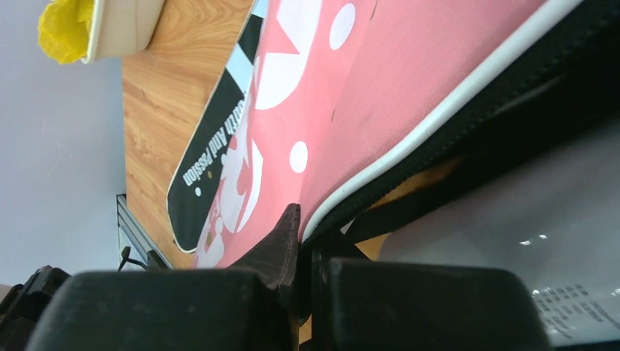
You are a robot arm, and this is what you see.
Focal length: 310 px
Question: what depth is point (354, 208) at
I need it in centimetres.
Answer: 9.3 cm

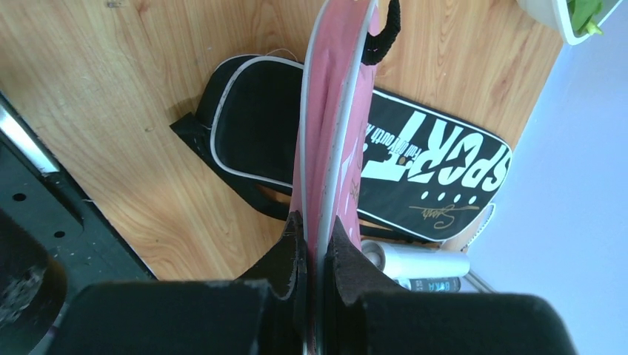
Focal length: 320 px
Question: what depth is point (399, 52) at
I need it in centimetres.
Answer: 33.4 cm

